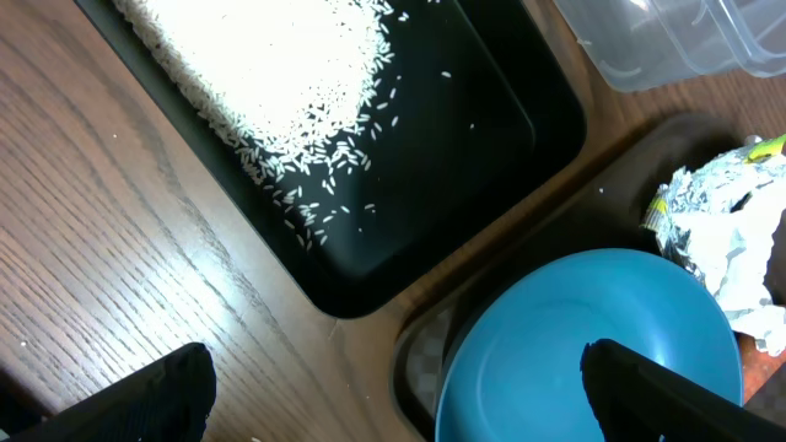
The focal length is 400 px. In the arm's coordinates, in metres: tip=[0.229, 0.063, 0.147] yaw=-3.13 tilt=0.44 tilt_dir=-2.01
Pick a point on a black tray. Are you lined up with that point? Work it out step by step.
Black tray: at (451, 173)
Spot straight below the gripper: (343, 259)
Offset right in the image ≈ 0.068 m
Offset up in the image ≈ 0.054 m
Image right, in the arm's axes = (cos(yaw), sin(yaw)) = (cos(-3.13), sin(-3.13)) = (-1.000, -0.012)
Image up, in the arm's axes = (-sin(yaw), cos(yaw)) = (0.012, -1.000)
Move = offset right × image right + offset up × image up = 0.068 × (-1.000, -0.012) + 0.054 × (0.012, -1.000) = (-0.067, -0.055) m
Goal = tip + move = (0.229, 0.063) + (-0.067, -0.055) = (0.162, 0.008) m
Distance to move = √((-0.067)² + (-0.055)²) = 0.087 m
Lined up (within 0.02 m)? 0.087 ≥ 0.02, so no
